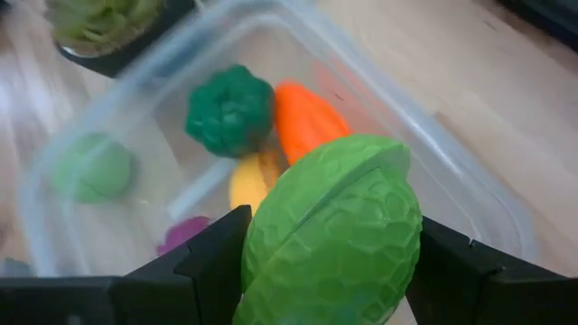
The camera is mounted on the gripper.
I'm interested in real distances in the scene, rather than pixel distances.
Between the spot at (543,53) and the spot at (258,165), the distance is 170 mm.
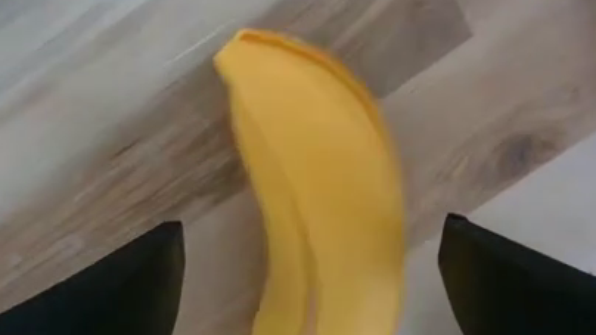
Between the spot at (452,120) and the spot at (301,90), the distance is 52 mm.
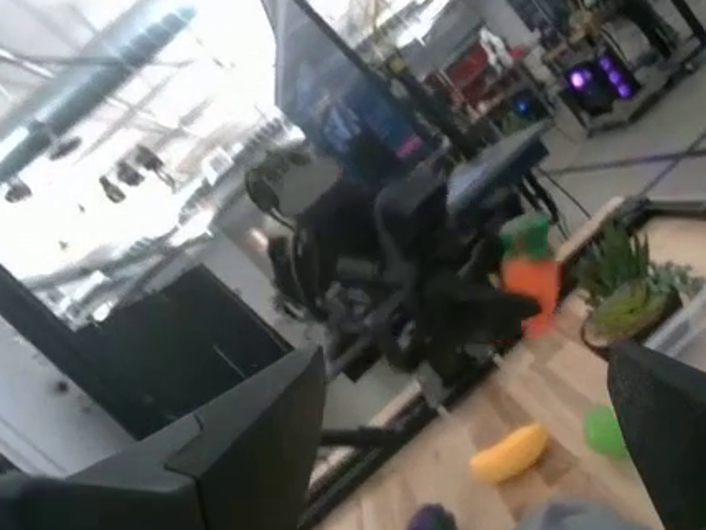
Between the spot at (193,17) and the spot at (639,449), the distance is 4038 mm.
